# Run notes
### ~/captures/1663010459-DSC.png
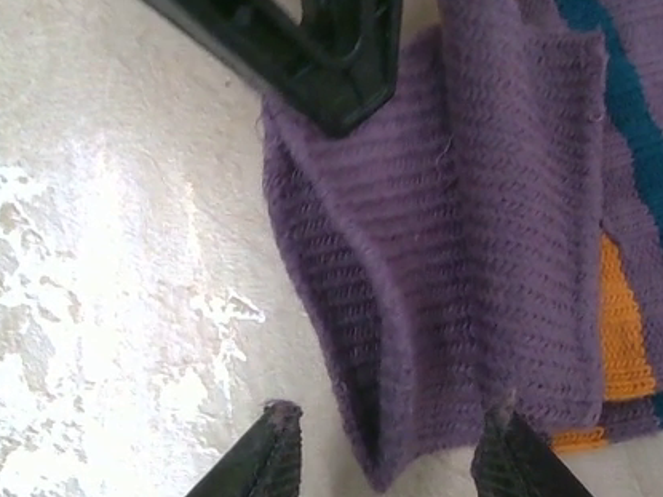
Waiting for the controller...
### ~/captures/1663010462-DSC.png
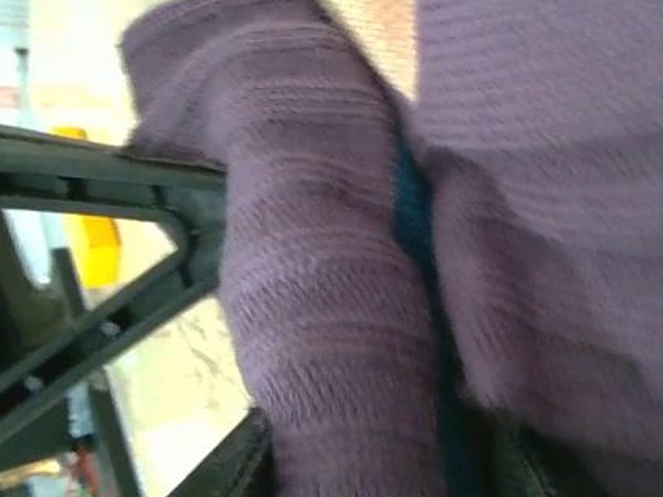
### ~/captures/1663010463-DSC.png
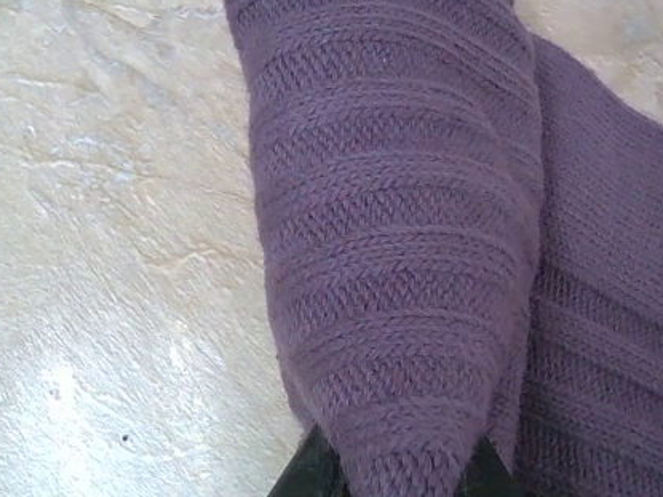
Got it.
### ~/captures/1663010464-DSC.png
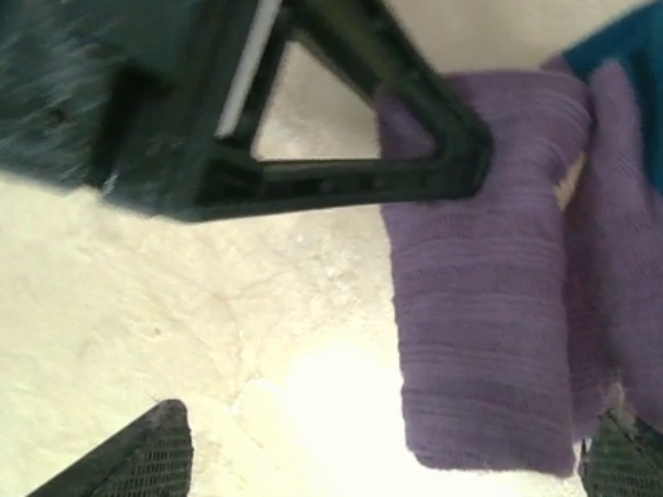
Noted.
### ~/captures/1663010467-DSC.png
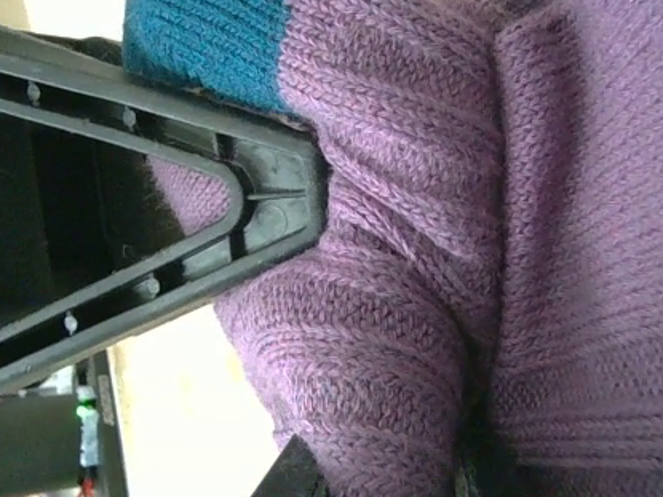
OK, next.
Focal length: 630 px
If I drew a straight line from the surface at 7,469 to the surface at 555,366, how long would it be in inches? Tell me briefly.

I get 16.7 inches.

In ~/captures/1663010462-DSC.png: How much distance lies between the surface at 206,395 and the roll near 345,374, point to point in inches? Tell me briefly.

approx 6.3 inches

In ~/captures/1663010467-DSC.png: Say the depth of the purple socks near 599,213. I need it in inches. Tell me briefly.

Approximately 3.1 inches.

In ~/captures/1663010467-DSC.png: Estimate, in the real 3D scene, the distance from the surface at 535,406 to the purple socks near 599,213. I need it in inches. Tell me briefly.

The distance is about 1.1 inches.

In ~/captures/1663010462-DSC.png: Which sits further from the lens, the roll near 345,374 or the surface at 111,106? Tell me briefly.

The surface at 111,106 is further away.

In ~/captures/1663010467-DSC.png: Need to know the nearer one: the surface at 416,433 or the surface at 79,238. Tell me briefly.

The surface at 416,433 is nearer.

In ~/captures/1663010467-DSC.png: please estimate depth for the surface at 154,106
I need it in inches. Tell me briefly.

It's about 3.6 inches away.

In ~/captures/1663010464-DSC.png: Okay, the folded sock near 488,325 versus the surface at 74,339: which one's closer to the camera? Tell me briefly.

the folded sock near 488,325

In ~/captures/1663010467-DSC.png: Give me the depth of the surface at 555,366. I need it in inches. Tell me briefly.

Approximately 3.3 inches.

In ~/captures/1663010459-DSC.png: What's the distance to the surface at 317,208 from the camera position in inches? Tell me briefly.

Close to 4.4 inches.

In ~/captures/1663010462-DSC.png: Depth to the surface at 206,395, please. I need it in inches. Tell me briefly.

The depth is 8.9 inches.

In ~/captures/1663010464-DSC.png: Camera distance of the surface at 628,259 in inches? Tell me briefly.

Somewhere near 5.7 inches.

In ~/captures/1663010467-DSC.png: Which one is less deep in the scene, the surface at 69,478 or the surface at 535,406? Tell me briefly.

the surface at 535,406

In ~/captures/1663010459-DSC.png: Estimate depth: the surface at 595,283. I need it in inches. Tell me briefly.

The depth is 4.3 inches.

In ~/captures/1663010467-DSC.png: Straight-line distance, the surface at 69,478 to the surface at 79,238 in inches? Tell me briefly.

About 14.3 inches, straight-line.

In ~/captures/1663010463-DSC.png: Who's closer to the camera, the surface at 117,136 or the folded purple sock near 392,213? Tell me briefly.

the folded purple sock near 392,213

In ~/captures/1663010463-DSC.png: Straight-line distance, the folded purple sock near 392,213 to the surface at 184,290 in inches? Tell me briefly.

2.4 inches

